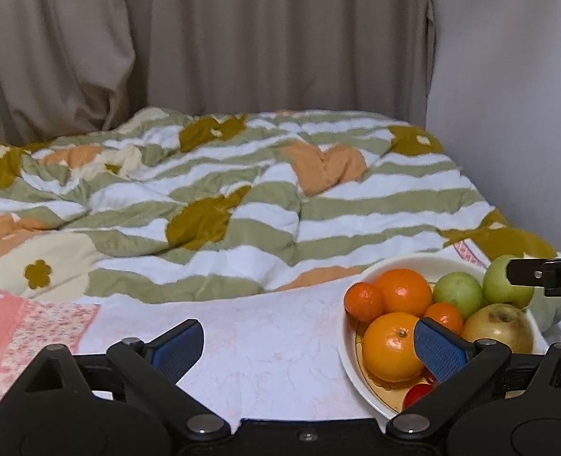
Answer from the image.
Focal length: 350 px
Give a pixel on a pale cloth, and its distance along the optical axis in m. x=262, y=339, 0.314m
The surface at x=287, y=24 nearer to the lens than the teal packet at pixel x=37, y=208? I don't see the teal packet anywhere in the frame.
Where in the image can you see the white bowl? x=353, y=355
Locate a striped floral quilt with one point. x=224, y=198
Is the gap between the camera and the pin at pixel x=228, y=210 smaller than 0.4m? I can't tell, because I don't see any pin.
